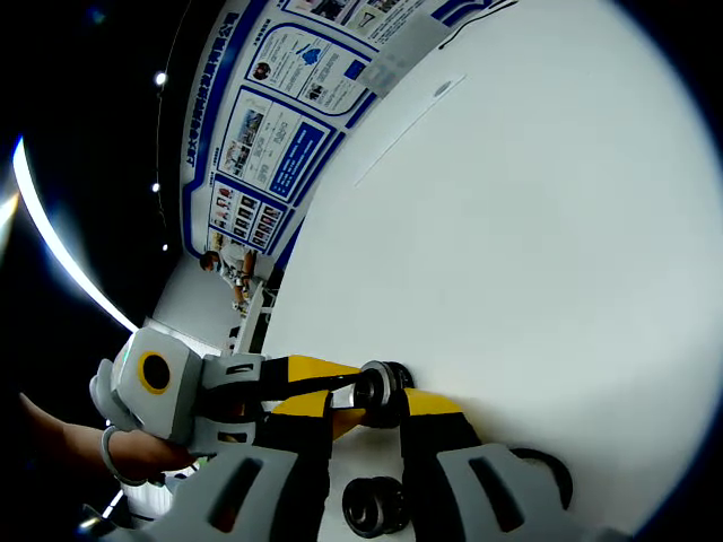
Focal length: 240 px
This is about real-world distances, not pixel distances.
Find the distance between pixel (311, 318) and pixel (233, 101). About 242 cm
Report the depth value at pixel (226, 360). About 15 cm
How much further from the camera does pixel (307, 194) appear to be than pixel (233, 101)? About 103 cm
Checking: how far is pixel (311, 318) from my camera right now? About 34 cm
